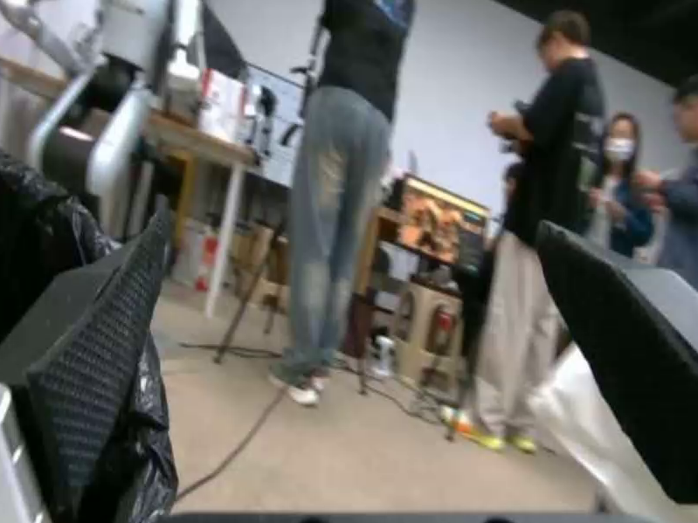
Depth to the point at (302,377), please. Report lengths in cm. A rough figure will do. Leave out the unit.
157
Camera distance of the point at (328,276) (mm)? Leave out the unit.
1572
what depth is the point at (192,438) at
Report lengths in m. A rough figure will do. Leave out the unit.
1.05
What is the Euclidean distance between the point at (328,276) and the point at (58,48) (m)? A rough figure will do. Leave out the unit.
1.21
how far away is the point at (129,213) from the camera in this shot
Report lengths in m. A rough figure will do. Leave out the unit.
2.69
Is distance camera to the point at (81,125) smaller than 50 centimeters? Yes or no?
no
